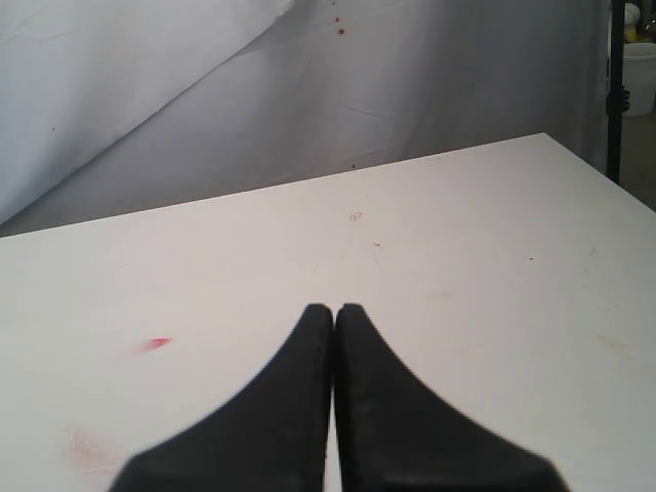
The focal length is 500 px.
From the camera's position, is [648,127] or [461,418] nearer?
[461,418]

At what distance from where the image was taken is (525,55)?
932 millimetres

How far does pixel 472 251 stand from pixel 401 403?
17.75 inches

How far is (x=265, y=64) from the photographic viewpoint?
910 mm

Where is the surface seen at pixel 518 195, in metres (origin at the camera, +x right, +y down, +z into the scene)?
(0.219, -0.034, 0.583)

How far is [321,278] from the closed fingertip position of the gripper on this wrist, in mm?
388

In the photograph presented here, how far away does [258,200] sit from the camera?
2.250 ft

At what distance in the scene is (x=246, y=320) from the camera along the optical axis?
470 millimetres

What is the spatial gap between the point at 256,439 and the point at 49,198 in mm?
1092

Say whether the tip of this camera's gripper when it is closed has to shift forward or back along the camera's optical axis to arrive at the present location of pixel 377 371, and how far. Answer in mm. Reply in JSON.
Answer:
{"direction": "back", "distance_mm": 36}

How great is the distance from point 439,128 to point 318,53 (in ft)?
0.91

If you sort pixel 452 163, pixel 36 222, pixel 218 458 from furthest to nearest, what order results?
1. pixel 36 222
2. pixel 452 163
3. pixel 218 458

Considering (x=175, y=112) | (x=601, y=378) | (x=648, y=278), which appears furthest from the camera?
(x=175, y=112)

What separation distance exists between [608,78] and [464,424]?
1003 millimetres

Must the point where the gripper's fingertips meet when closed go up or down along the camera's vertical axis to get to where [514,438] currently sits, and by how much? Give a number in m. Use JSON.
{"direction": "down", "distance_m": 0.102}

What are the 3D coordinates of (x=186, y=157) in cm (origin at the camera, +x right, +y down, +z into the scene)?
(-27.4, -13.2, 98.4)

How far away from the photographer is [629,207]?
0.52 m

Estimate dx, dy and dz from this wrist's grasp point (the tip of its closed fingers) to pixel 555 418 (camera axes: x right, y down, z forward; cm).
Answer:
(14.7, 9.2, 21.2)

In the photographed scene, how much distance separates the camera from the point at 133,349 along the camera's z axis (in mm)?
462

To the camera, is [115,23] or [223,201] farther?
[115,23]

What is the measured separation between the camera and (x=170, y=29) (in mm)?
865

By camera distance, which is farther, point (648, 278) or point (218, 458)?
point (648, 278)

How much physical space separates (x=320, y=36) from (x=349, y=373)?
34.91 inches

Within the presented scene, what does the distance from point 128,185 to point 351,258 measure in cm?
64.5

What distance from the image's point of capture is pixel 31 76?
88.3 centimetres

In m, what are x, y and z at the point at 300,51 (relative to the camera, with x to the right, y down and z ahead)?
(-0.047, -0.310, 0.906)

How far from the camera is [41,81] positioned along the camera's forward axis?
2.912 ft
